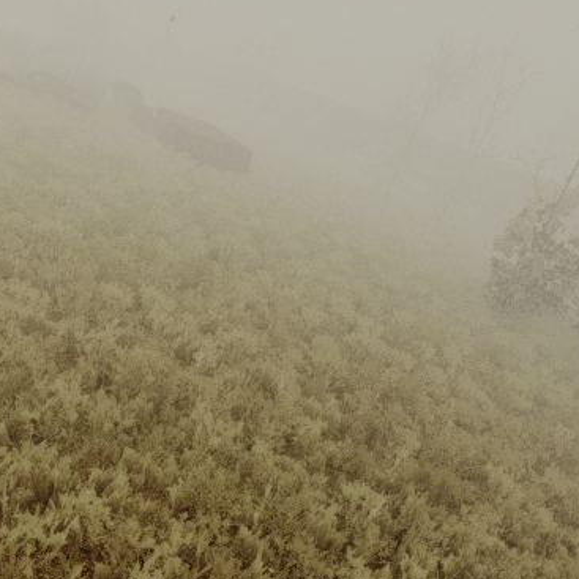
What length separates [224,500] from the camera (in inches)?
200

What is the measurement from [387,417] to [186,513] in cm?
343

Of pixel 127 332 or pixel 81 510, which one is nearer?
pixel 81 510

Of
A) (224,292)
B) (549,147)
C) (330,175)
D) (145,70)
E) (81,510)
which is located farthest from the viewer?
(549,147)

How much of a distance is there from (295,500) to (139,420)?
83.0 inches

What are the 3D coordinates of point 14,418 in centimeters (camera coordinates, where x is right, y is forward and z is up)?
(-267, 501, -124)

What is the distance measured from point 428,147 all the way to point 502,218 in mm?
8872

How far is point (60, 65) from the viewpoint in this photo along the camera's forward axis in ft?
87.1

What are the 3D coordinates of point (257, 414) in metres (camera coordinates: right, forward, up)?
(-0.39, 6.44, -1.54)

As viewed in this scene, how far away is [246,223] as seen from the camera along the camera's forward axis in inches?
593

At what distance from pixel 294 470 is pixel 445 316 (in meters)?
8.87

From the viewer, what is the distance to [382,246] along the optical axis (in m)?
18.8

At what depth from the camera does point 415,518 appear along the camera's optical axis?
18.2 ft

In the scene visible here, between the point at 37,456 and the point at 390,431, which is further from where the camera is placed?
the point at 390,431

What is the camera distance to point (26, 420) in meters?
5.04

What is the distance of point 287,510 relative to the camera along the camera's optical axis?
5.12 m

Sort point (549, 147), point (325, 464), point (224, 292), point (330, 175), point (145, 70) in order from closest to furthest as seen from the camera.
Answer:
point (325, 464) < point (224, 292) < point (330, 175) < point (145, 70) < point (549, 147)

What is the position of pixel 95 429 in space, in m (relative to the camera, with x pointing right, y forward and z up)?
(-2.00, 5.33, -1.44)

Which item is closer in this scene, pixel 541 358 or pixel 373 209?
pixel 541 358

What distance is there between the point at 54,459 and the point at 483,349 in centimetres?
957
